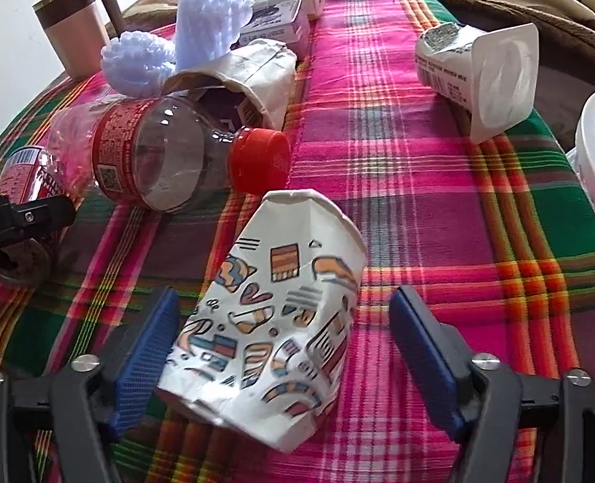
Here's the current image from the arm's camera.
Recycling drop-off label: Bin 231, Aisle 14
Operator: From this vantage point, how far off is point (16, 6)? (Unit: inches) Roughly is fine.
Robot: 31 inches
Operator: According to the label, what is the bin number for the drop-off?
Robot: Bin 231
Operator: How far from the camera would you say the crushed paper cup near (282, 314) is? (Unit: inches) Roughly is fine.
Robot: 4 inches
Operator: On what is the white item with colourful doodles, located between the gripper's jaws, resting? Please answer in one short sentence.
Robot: It is resting on a multicoloured plaid cloth.
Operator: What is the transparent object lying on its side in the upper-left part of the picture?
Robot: A plastic bottle with a red cap
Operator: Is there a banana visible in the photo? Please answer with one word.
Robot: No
